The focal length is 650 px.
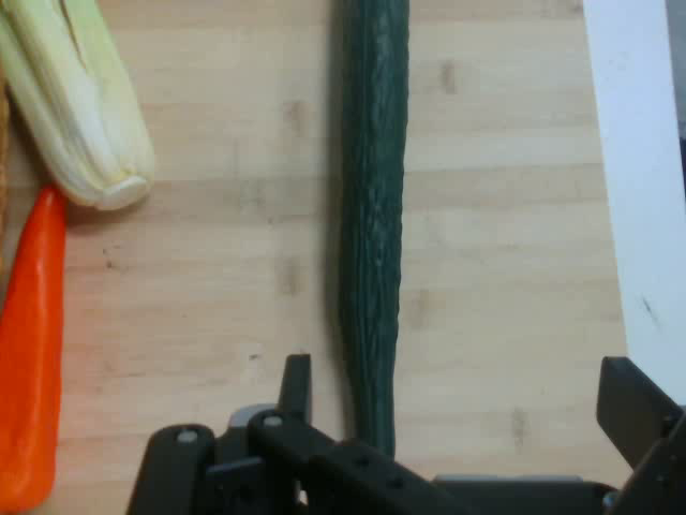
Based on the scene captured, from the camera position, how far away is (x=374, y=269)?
35.0 centimetres

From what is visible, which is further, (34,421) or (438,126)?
(438,126)

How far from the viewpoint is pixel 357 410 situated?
363 millimetres

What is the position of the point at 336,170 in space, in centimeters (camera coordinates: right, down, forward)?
(-0.5, -5.3, 39.3)

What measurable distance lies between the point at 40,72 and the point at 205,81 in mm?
90

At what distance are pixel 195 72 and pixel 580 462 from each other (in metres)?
0.324

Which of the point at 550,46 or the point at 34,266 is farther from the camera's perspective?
the point at 550,46

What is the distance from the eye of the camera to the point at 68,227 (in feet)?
1.238

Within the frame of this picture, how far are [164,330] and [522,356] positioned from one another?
20.9 cm

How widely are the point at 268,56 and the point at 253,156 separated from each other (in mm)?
64

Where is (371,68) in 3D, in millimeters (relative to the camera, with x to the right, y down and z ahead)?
(15, -104, 357)

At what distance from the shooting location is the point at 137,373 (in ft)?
1.209

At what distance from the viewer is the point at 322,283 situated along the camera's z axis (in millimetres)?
383

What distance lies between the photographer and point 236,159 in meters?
0.390

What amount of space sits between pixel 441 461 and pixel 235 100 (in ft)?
0.807

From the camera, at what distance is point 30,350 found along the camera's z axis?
341 mm

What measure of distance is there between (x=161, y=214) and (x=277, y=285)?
0.080 metres

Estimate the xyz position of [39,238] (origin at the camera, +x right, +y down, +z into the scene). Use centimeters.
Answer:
(-16.7, -1.0, 35.9)

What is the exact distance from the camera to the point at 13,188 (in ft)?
1.237

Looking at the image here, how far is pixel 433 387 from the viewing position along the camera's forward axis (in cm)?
37.9
